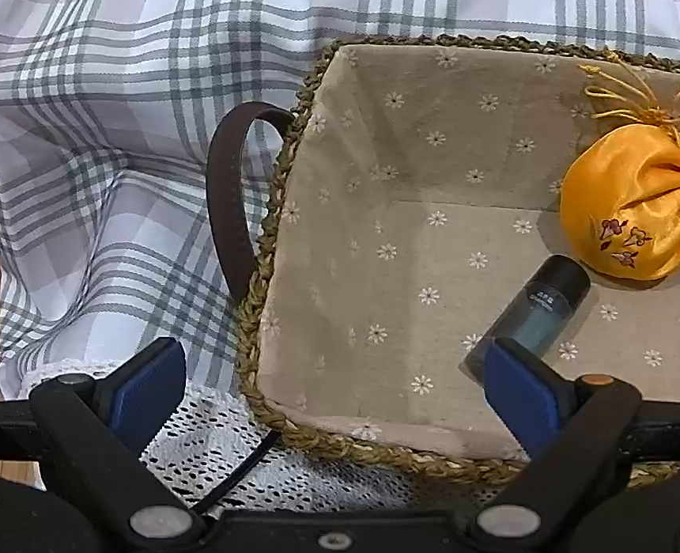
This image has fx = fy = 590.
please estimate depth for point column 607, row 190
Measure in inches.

9.9 inches

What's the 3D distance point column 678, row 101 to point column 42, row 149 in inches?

13.6 inches

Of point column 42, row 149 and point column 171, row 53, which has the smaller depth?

point column 171, row 53

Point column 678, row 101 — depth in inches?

9.7 inches

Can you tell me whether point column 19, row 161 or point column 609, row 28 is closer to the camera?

point column 609, row 28

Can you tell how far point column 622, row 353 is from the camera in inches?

10.7 inches

